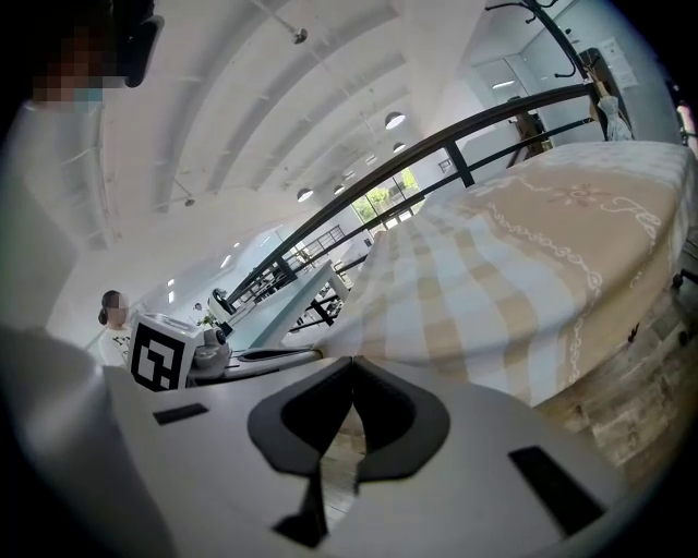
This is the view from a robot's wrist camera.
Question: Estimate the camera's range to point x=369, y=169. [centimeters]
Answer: about 560.8 centimeters

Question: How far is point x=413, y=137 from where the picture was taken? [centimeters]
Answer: about 466.4 centimeters

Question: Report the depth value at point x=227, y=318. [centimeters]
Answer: about 143.5 centimeters

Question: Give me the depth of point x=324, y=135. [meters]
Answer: about 3.827 meters

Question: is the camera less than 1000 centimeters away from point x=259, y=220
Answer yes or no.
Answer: yes

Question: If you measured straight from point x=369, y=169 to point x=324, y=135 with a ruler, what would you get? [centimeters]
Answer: about 229.6 centimeters

